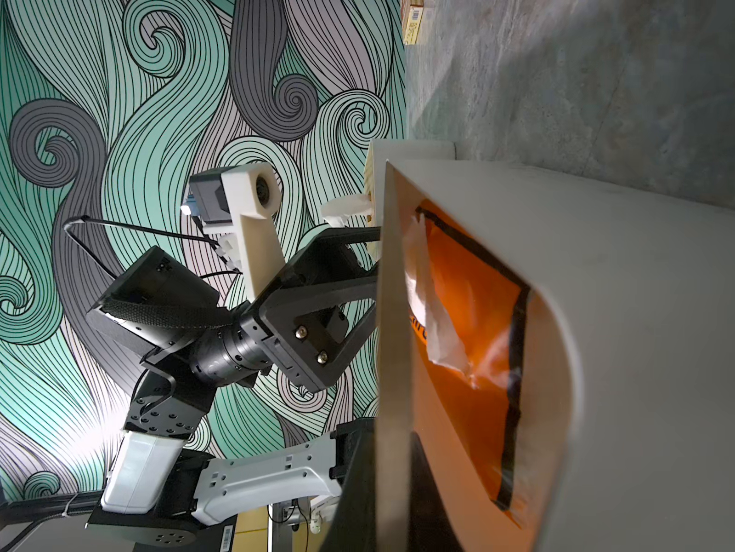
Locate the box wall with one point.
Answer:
(651, 333)

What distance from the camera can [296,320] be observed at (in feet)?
0.690

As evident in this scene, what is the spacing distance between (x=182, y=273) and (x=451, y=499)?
253 millimetres

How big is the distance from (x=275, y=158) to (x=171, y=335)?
0.516 meters

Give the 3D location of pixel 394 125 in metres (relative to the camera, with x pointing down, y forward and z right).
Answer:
(-0.319, 0.696, 0.063)

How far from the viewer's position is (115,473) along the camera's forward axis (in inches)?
13.93

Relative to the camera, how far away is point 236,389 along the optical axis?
758mm

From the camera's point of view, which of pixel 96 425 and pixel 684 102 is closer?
pixel 684 102

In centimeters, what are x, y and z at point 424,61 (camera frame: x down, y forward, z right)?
(-28.9, 44.1, 8.3)

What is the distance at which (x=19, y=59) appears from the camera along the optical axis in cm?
62.5

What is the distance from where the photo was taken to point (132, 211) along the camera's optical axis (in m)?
0.685

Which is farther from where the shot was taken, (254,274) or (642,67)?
(254,274)

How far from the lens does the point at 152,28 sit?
63.2 centimetres

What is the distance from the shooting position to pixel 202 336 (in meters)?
0.274

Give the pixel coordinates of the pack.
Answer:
(469, 309)

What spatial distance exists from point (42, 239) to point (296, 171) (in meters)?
0.540

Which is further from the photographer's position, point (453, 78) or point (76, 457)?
point (76, 457)

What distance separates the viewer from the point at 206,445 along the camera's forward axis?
0.777 metres

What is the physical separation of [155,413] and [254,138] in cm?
55.2
